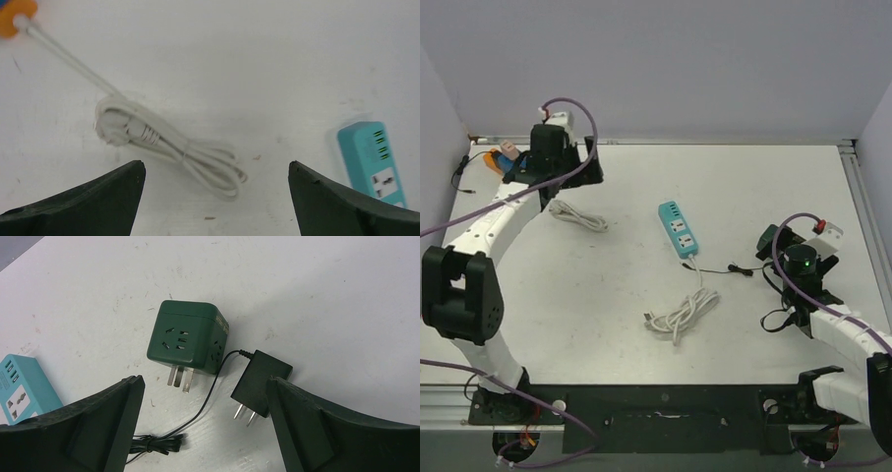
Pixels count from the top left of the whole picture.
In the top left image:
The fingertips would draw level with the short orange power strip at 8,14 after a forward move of 5.7 inches.
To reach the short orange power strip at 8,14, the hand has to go left.
